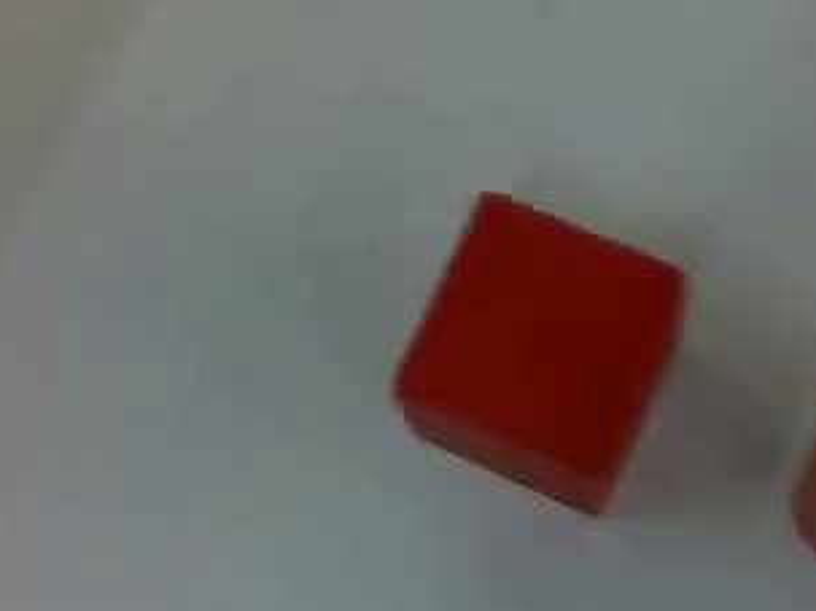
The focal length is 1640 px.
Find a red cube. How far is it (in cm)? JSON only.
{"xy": [545, 343], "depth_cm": 34.2}
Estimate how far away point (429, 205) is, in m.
0.40
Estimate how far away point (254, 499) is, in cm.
38.8
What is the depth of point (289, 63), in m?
0.42
